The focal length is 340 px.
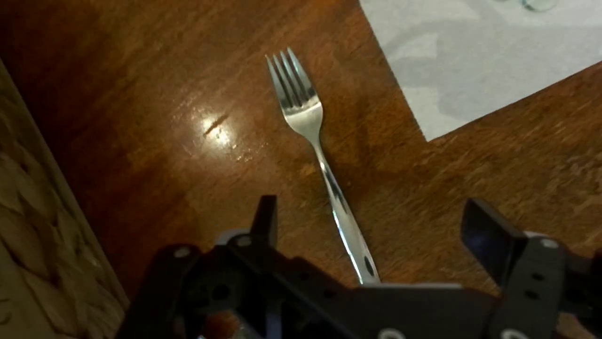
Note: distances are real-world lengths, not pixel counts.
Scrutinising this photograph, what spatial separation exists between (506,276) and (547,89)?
0.147 meters

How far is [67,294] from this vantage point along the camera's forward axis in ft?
0.643

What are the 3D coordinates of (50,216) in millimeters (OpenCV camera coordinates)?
(-153, 28, 209)

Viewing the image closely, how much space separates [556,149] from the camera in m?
0.220

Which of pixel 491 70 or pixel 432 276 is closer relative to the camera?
pixel 491 70

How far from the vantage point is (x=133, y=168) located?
24.2 centimetres

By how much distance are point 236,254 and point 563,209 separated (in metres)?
0.223

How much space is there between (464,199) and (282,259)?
173 mm

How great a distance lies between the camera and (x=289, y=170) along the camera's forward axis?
235 mm

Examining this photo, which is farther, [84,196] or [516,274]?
[84,196]

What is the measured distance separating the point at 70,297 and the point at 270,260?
0.536 ft

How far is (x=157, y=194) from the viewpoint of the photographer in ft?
0.800

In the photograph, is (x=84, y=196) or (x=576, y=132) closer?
(x=576, y=132)

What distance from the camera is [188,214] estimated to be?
245 mm

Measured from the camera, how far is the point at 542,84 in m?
0.213

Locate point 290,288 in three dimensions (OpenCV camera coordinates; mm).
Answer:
(-3, 29, 86)

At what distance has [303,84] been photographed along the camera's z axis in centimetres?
22.4

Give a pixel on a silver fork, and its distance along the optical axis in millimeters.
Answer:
[336, 193], 232 millimeters
